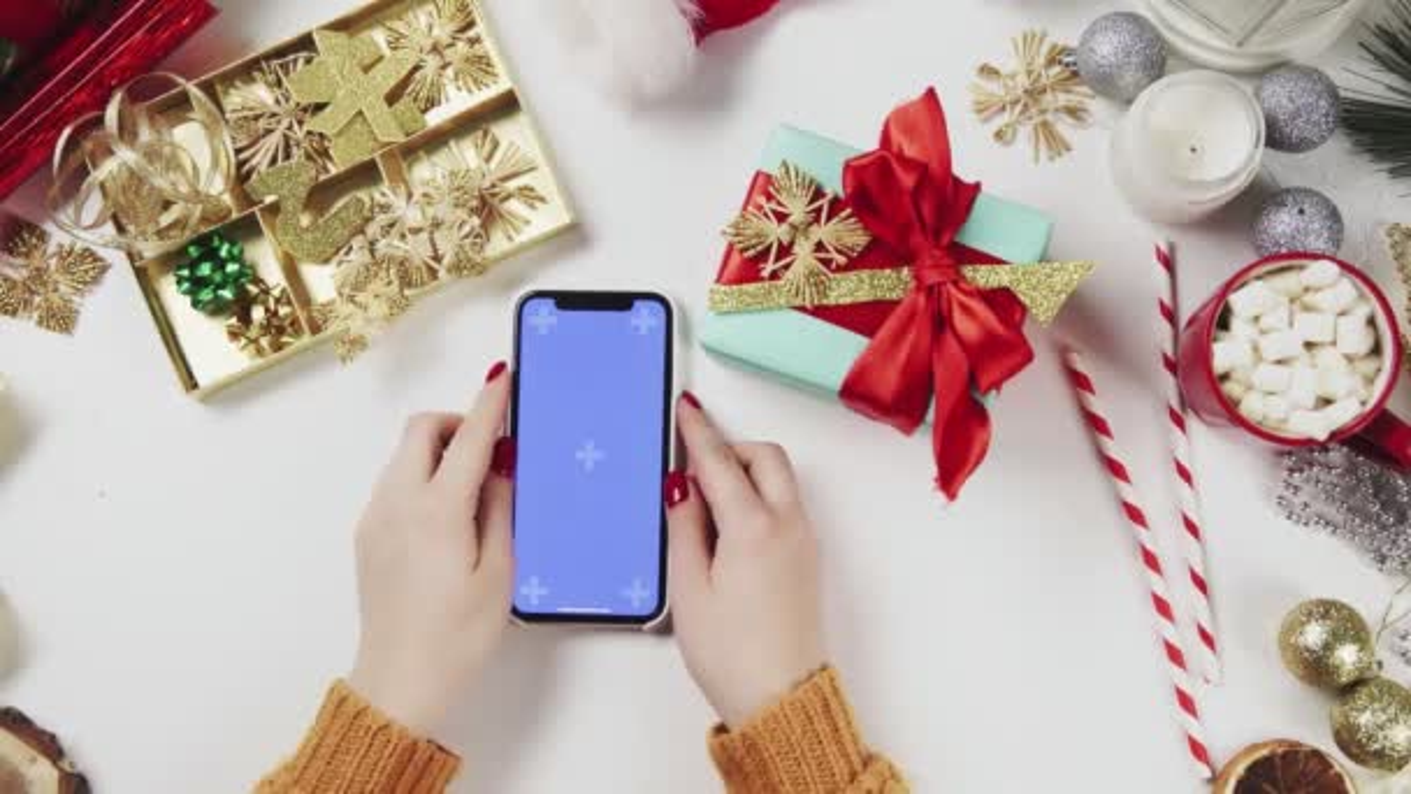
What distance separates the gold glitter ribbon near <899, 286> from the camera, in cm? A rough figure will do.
I'd say 81 cm.

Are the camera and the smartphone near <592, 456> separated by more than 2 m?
No

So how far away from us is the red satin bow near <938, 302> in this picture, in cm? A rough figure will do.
80 cm.

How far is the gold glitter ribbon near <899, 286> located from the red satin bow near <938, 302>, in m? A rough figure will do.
They're about 0.02 m apart.

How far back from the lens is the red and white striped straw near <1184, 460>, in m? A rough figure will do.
It's 0.85 m away.

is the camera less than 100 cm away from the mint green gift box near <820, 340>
Yes

